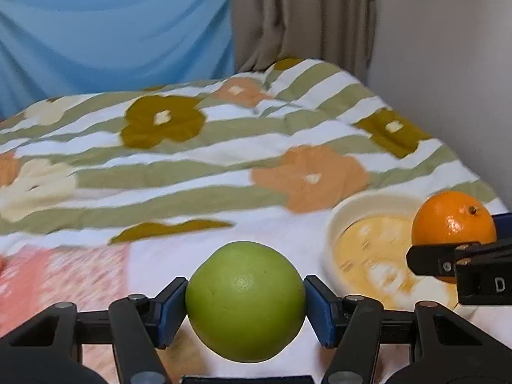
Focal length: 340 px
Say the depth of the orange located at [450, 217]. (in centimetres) I'd estimate 17.2 cm.
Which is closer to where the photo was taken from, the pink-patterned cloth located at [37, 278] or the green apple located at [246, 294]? The green apple is nearer.
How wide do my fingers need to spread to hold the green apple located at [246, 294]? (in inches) 1.9 in
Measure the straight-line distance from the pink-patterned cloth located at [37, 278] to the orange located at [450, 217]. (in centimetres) Around 41.2 cm.
